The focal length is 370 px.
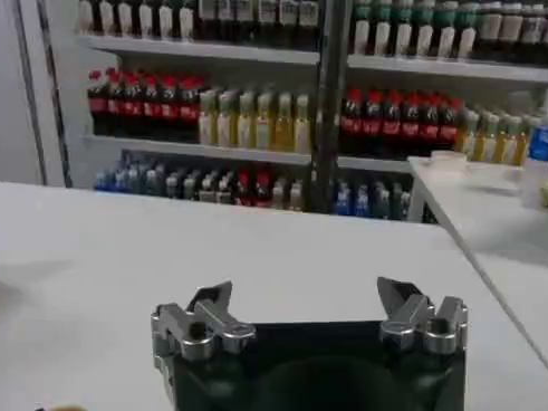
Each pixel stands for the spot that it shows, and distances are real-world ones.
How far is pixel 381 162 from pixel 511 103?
737mm

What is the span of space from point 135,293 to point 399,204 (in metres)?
1.182

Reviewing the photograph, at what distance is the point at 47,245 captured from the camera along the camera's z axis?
1.722 feet

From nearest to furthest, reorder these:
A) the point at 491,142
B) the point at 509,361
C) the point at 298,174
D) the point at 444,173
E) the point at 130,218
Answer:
the point at 509,361 → the point at 130,218 → the point at 444,173 → the point at 491,142 → the point at 298,174

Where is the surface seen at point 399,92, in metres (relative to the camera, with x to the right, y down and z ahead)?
(0.513, -0.462, 1.486)

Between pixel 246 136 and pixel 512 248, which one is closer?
pixel 512 248

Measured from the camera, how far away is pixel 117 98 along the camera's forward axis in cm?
143.4

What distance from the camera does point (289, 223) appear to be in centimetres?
63.5

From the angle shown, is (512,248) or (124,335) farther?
(512,248)

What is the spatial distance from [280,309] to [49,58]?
1.341 m

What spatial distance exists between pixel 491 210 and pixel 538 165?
0.593 ft

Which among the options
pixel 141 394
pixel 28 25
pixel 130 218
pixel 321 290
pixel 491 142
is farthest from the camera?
pixel 28 25

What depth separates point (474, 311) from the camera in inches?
16.82

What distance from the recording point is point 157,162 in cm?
166.8

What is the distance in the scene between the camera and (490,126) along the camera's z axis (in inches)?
50.95

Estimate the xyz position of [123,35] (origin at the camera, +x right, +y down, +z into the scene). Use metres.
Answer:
(-0.545, -0.617, 1.385)

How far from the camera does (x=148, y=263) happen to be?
1.627ft

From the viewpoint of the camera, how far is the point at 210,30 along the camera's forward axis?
135.5cm

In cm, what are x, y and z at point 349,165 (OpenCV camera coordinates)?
(28.3, -14.6, 136.1)

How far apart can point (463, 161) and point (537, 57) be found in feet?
1.923

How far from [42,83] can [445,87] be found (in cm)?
204.3

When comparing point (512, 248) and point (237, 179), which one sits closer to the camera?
point (512, 248)

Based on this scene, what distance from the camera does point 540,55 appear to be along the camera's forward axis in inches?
49.00
